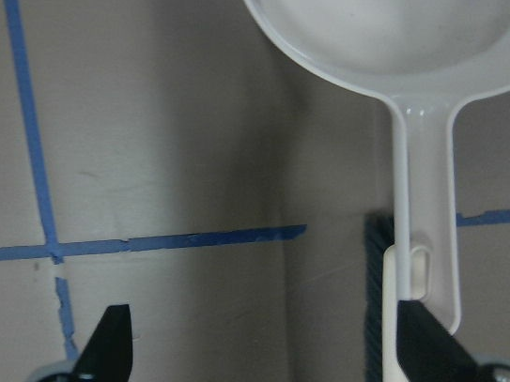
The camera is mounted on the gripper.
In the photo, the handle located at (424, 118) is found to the right of the gripper.
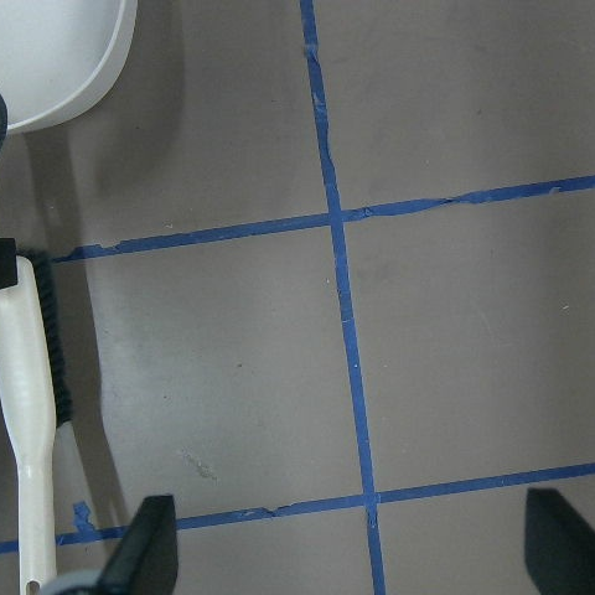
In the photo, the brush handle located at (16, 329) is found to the left of the gripper.
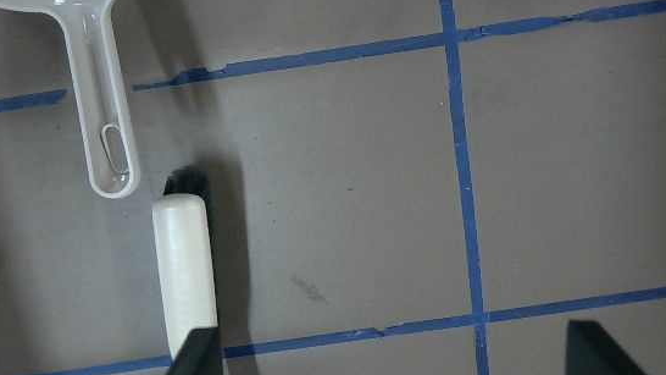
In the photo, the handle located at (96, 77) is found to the left of the gripper.
